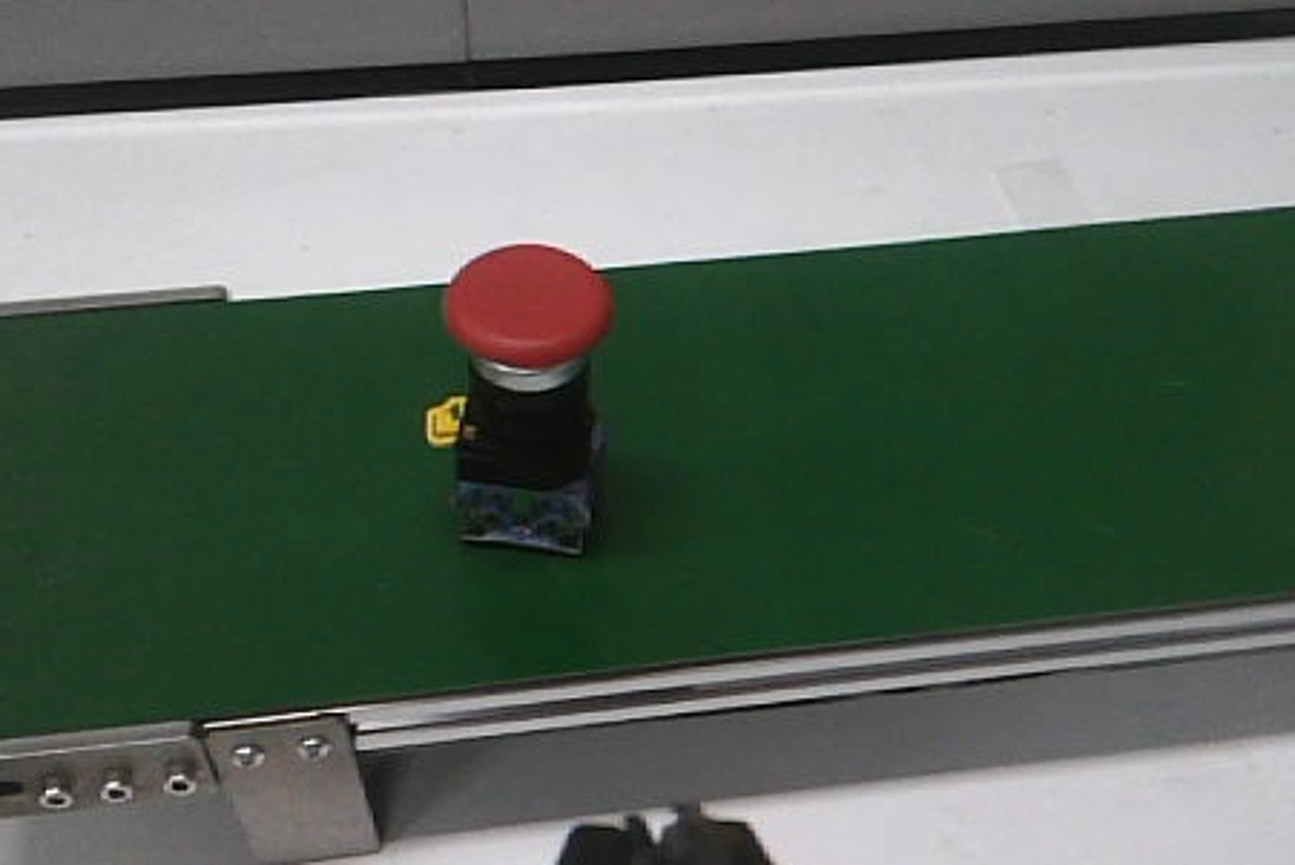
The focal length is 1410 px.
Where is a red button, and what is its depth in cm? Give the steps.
Pixel: (529, 308)
Opposite edges: (446, 306), (613, 306)
Size in the image = 613 - 446 = 167 px
Actual size ~ 3.8 cm
Distance from the camera = focal length * actual size / size in the image = 1410 * 3.8 / 167 = 32.1 cm
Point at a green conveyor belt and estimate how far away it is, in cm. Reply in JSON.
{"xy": [900, 441], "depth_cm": 39.6}
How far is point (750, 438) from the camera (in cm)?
39.6
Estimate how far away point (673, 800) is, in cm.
40.8
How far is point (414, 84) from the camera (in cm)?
61.2
